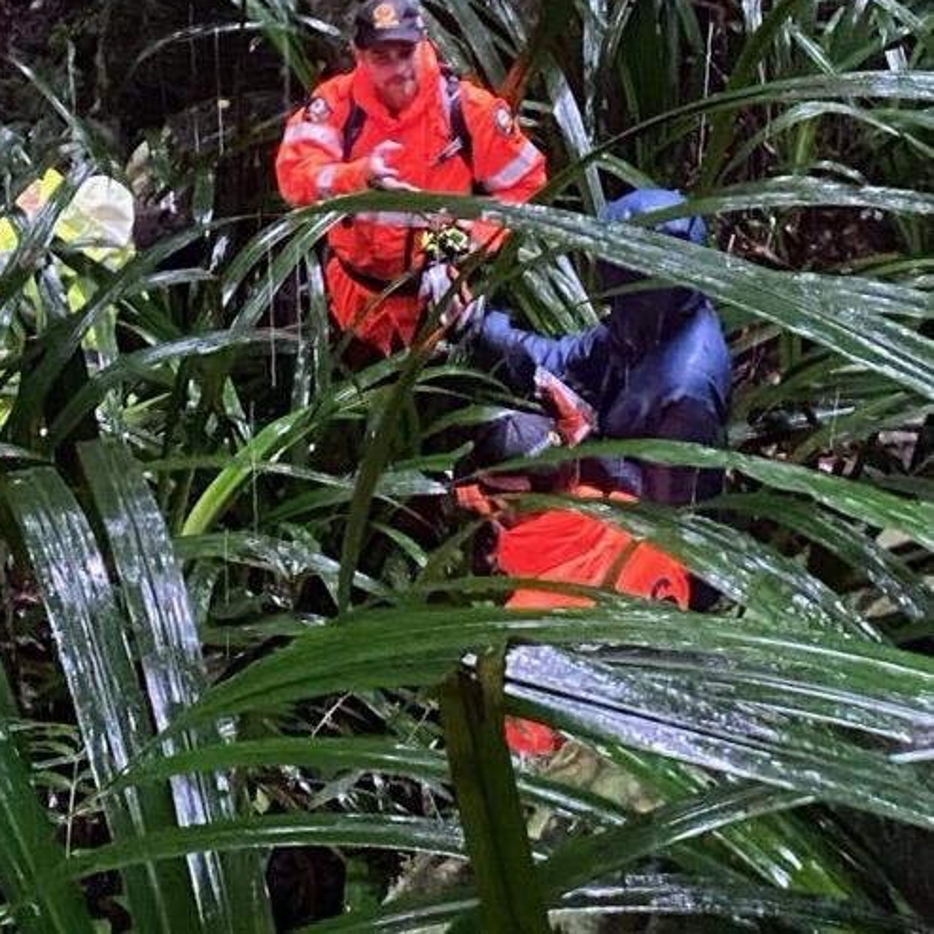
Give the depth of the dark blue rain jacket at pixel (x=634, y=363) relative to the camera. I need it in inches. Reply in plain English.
The range from the camera to the dark blue rain jacket at pixel (x=634, y=363) is 173.9 in.
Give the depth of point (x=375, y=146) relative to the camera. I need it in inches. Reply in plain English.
The range from the camera to point (x=375, y=146) is 215.2 in.
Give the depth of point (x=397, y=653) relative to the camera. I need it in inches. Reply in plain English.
The range from the camera to point (x=397, y=653) is 105.3 in.
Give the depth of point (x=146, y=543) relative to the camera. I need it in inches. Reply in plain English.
The range from the camera to point (x=146, y=543) is 135.8 in.
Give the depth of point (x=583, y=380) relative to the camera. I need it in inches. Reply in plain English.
The range from the camera to point (x=583, y=380) is 182.3 in.
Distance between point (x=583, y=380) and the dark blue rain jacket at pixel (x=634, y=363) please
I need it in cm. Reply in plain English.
The dark blue rain jacket at pixel (x=634, y=363) lies at a distance from point (x=583, y=380) of about 24.0 cm.
